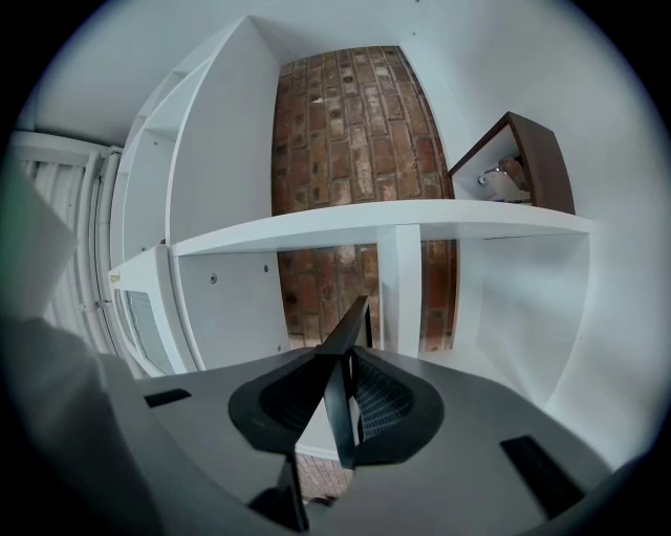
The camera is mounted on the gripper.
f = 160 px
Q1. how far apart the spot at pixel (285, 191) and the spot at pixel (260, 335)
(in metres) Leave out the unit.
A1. 0.379

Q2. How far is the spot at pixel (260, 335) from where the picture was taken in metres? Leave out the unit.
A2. 0.274

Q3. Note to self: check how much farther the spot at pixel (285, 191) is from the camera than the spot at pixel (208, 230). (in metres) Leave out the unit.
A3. 0.223

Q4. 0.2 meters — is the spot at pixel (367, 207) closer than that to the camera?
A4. yes

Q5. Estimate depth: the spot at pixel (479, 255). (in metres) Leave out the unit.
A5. 0.272

